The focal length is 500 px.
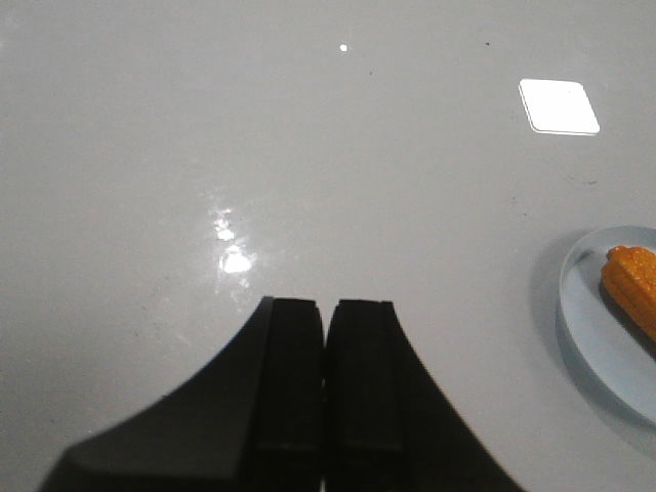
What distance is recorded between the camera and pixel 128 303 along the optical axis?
1.292 ft

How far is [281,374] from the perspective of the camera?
0.09 metres

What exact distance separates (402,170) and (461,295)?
0.14 m

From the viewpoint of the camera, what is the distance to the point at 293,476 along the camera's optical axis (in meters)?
0.07

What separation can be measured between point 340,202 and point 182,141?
16.6 cm

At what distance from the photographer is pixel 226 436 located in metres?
0.07

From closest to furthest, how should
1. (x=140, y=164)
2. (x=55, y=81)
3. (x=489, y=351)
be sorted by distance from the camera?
(x=489, y=351) < (x=140, y=164) < (x=55, y=81)

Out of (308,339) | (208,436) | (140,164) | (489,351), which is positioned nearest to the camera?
(208,436)

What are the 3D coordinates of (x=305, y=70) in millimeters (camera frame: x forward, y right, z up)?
(568, -26, 173)

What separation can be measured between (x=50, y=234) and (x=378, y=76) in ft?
1.22

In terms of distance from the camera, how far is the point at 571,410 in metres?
0.38

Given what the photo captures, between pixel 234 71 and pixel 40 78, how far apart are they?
0.20 meters

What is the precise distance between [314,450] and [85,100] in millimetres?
523

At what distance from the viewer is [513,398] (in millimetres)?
383

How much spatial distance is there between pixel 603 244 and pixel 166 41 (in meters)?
0.50

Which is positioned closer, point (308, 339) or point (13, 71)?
point (308, 339)

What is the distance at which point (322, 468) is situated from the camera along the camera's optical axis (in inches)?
2.87

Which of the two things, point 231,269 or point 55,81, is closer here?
point 231,269

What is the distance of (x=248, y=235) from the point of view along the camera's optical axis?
43.8 cm

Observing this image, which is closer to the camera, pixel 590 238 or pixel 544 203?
pixel 590 238

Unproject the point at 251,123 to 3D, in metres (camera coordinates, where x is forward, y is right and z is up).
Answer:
(0.513, -0.079, 0.102)

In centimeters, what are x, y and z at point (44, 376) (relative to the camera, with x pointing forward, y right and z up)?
(35.8, -20.1, -10.9)

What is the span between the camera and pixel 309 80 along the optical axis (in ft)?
1.83
